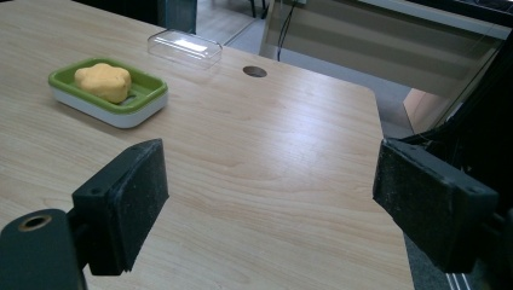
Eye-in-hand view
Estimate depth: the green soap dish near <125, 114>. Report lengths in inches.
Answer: 12.3 inches
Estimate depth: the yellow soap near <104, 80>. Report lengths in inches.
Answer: 12.9 inches
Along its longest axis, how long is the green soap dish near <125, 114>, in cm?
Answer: 13.8 centimeters
